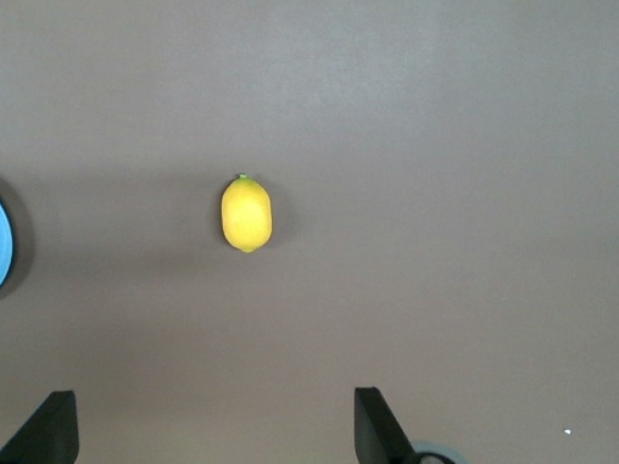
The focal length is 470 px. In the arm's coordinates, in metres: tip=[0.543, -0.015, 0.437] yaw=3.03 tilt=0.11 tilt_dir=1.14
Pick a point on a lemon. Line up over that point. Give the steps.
Lemon: pixel (246, 208)
Going straight down, the gripper lands at: (245, 203)
Error right in the image ≈ 0.001 m
Error up in the image ≈ -0.006 m
Image right, in the arm's axes = (cos(yaw), sin(yaw)) = (cos(3.03), sin(3.03)) = (-0.994, 0.111)
Image up, in the arm's axes = (-sin(yaw), cos(yaw)) = (-0.111, -0.994)
Move = error right × image right + error up × image up = 0.001 × (-0.994, 0.111) + (-0.006) × (-0.111, -0.994) = (0.000, 0.006) m
New position = tip + move = (0.543, -0.015) + (0.000, 0.006) = (0.543, -0.009) m
Length of the move = √(0.000² + 0.006²) = 0.006 m
Lined up to begin with (within 0.02 m)? 0.006 < 0.02, so yes
